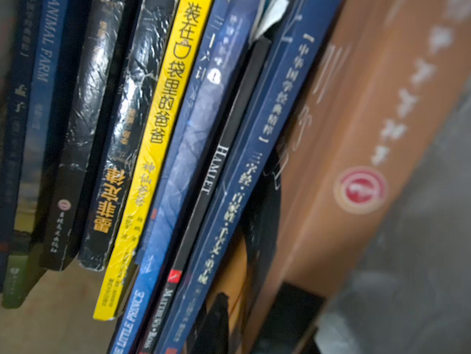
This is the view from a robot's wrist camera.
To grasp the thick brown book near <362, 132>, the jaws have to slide right.
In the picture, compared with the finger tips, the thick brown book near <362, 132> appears higher.
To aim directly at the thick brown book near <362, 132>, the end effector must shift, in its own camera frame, up.
